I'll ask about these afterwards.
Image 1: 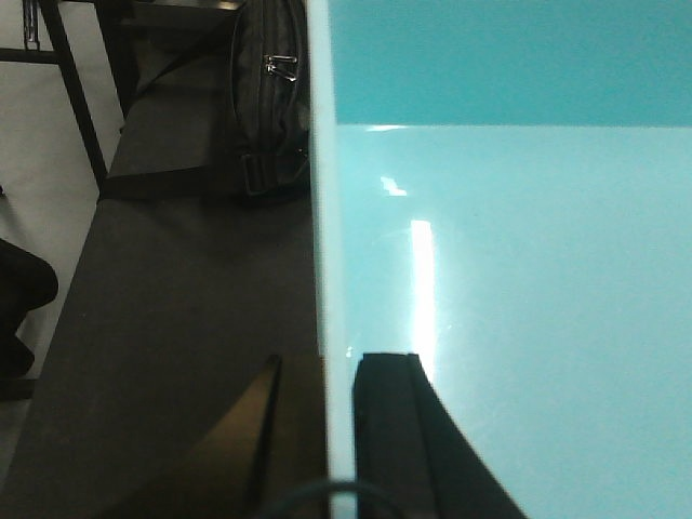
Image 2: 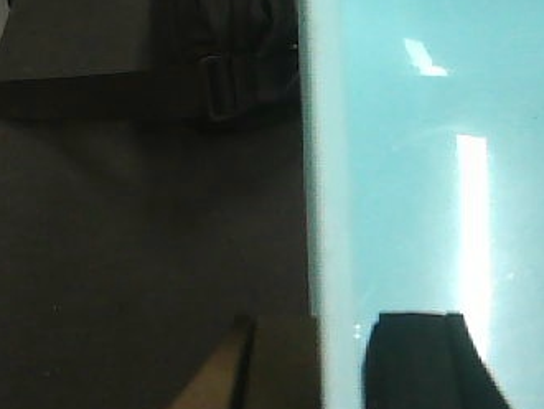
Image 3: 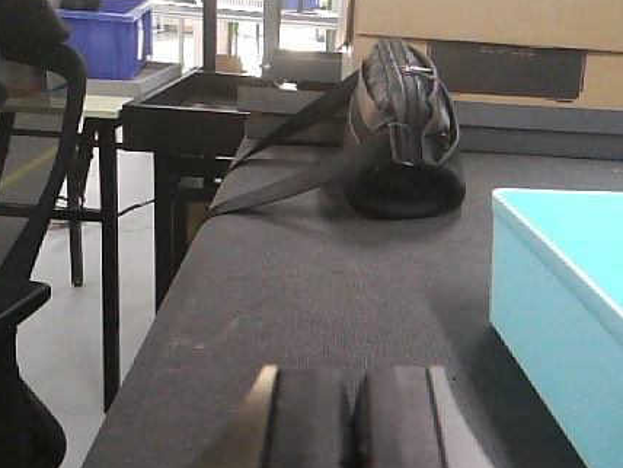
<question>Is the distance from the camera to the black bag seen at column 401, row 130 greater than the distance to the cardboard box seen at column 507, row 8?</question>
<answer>no</answer>
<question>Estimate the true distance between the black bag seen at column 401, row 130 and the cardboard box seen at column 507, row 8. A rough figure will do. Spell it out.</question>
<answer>forty-seven centimetres</answer>
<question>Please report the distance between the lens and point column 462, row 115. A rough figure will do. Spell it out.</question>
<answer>one hundred three centimetres</answer>
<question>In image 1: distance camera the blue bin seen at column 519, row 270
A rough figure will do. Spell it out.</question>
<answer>twenty-one centimetres</answer>
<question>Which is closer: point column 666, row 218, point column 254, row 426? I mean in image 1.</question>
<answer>point column 254, row 426</answer>
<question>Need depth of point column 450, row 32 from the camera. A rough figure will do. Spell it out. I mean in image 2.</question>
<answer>twenty-two centimetres</answer>
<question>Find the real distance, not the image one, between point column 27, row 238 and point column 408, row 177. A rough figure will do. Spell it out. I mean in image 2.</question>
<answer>forty-three centimetres</answer>
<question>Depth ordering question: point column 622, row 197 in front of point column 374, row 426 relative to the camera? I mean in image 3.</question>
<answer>no</answer>
